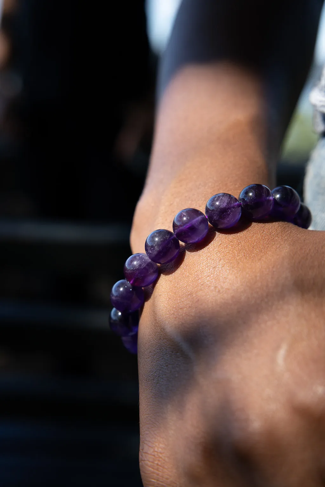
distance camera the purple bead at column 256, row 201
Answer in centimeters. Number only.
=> 20.4
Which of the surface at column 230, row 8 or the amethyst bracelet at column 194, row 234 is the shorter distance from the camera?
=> amethyst bracelet at column 194, row 234
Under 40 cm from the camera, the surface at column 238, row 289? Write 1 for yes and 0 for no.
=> 1
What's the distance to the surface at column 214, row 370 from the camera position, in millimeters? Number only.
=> 179
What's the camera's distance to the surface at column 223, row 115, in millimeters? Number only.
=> 244
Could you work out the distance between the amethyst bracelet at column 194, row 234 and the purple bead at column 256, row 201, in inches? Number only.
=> 0.9
